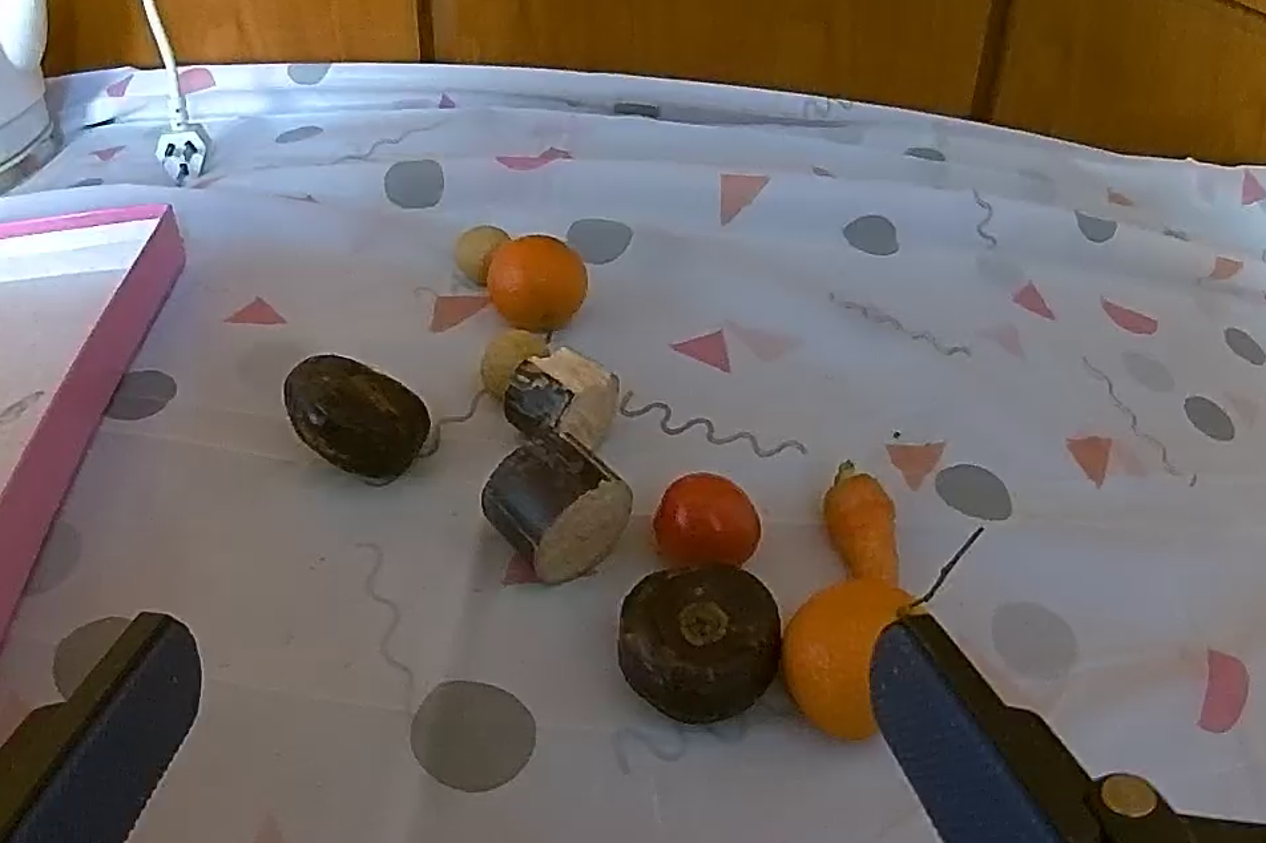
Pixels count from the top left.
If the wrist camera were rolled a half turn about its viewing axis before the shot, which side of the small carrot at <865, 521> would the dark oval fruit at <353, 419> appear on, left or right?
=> Right.
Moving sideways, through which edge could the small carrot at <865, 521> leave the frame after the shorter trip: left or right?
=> Right.
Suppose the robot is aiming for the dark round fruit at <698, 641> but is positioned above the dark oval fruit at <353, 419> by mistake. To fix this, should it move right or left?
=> Right.
